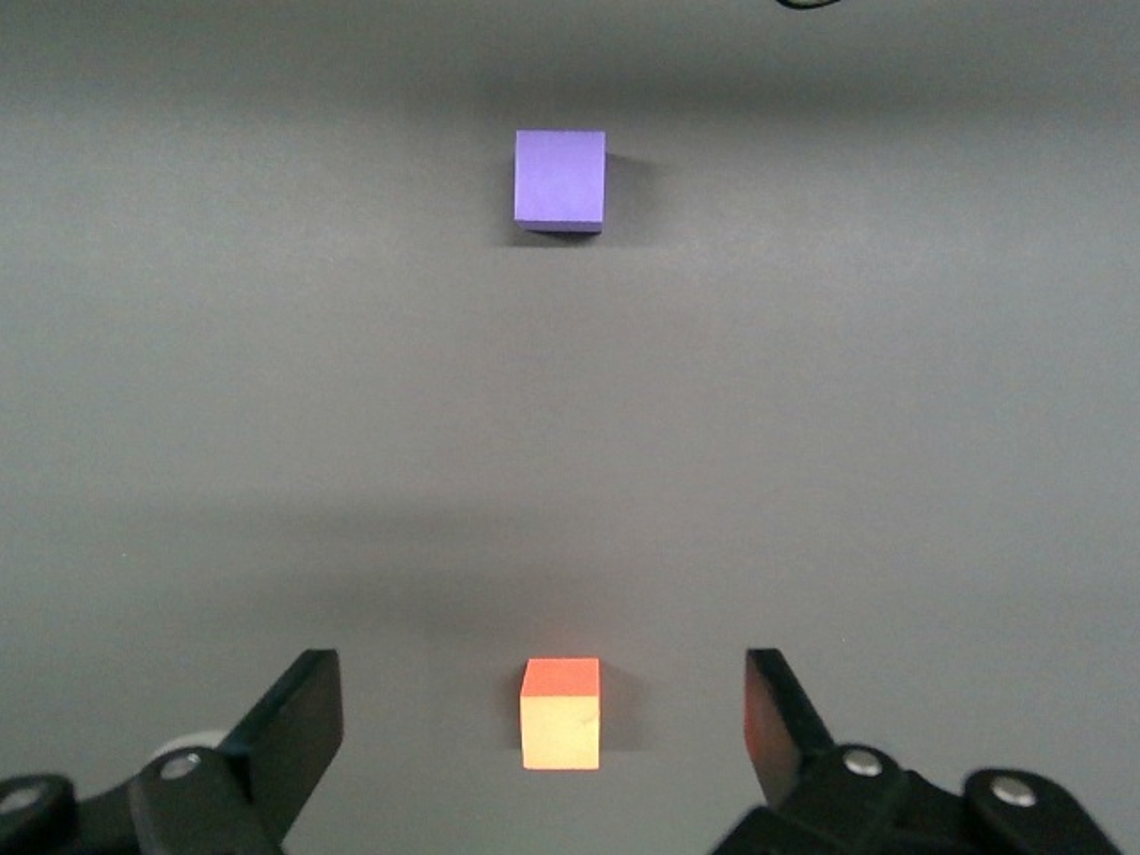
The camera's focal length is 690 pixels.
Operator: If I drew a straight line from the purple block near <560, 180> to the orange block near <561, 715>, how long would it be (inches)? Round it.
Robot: 16 inches
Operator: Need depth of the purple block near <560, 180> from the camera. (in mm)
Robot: 473 millimetres
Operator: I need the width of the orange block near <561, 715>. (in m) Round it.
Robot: 0.06 metres
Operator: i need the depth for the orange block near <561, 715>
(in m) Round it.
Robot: 0.54 metres
